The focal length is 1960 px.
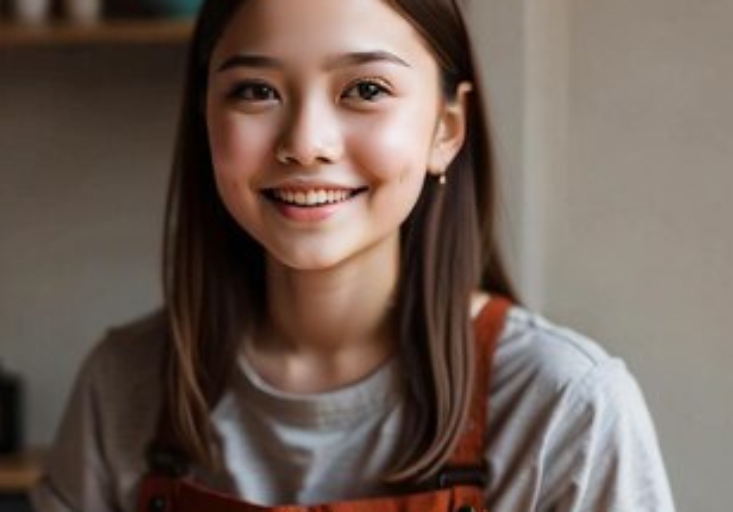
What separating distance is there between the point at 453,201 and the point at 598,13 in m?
1.04

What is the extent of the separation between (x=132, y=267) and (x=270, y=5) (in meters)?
1.54

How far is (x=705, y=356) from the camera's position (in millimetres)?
2727

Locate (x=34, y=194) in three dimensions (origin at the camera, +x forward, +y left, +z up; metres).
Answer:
(3.16, 0.54, 0.10)

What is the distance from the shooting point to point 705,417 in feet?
8.95

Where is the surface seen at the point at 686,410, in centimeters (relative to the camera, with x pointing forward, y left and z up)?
(273, -44, -21)

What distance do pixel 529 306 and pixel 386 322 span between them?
965 mm

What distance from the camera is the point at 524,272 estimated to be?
8.85 feet

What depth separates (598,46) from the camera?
2.75 m

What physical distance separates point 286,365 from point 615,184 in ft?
3.51

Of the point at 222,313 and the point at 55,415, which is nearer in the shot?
the point at 222,313

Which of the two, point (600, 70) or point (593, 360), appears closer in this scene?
point (593, 360)

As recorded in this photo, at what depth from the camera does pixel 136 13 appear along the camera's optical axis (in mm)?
3060

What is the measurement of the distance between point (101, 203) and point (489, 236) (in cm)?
144

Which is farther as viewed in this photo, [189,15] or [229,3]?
[189,15]

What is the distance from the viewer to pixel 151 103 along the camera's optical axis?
122 inches

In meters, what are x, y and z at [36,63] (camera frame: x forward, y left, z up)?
(3.16, 0.53, 0.31)

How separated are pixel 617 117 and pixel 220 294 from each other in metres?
1.08

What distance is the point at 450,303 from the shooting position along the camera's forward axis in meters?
1.73

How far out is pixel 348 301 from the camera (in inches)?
68.9

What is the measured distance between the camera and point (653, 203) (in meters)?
2.74
